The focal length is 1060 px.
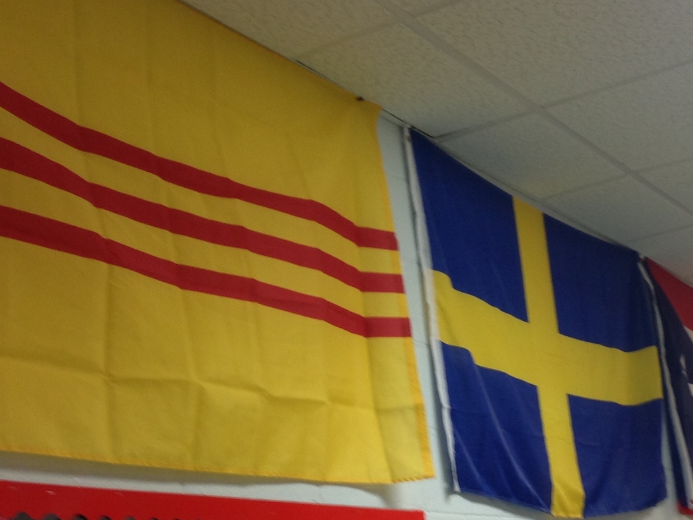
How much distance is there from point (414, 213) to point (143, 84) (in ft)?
3.07

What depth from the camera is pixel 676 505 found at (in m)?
3.89

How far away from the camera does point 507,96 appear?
2.77 meters

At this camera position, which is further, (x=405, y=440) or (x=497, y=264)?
(x=497, y=264)

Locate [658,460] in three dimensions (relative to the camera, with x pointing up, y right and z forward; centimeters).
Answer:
(-72, 112, 373)

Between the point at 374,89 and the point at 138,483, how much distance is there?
4.05 feet

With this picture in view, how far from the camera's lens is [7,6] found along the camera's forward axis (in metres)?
1.95

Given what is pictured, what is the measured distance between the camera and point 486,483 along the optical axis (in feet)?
9.16

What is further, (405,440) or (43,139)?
(405,440)

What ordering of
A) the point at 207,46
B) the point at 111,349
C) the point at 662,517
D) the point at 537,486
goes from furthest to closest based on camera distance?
the point at 662,517 > the point at 537,486 > the point at 207,46 > the point at 111,349

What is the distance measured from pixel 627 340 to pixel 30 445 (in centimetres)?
256

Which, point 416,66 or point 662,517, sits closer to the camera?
point 416,66

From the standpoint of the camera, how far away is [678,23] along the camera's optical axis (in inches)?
94.4

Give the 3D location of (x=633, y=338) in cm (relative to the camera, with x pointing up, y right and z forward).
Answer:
(-29, 106, 383)

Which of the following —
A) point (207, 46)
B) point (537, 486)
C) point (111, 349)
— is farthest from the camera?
point (537, 486)

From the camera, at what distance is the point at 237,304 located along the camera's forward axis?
7.20 feet

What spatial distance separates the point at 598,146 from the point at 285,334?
1.28 meters

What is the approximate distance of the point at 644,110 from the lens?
2.84m

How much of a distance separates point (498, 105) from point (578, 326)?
1.01 m

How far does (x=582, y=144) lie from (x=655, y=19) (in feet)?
2.34

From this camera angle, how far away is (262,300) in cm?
226

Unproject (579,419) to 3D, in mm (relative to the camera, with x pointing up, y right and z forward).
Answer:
(-507, 741, 3326)

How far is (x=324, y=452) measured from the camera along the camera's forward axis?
228 cm
